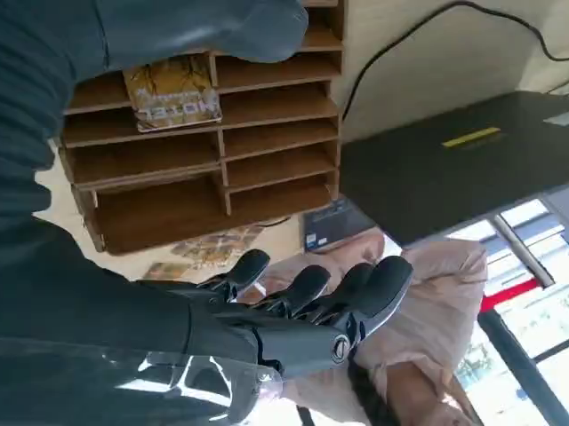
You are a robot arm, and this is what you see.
distance from camera to point (x=566, y=282)	365.4 cm
depth at point (x=404, y=26)	40.5 cm
depth of point (x=397, y=199)	34.7 cm
camera range to point (x=568, y=407)	318.4 cm
